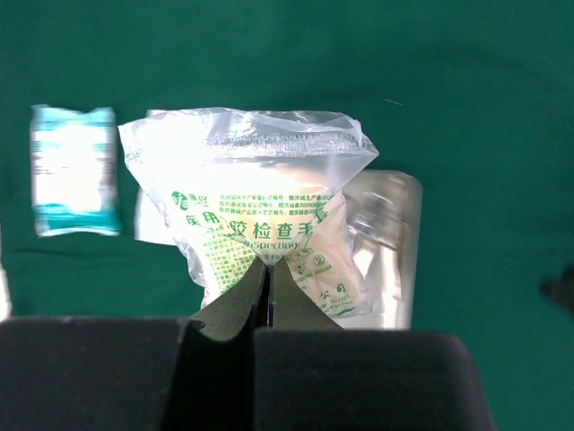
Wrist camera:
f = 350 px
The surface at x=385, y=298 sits 13 in from the camera.
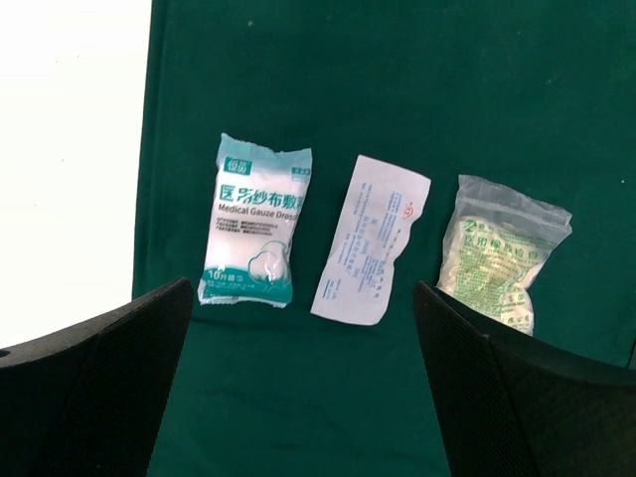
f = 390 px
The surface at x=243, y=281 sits 10 in from the camera.
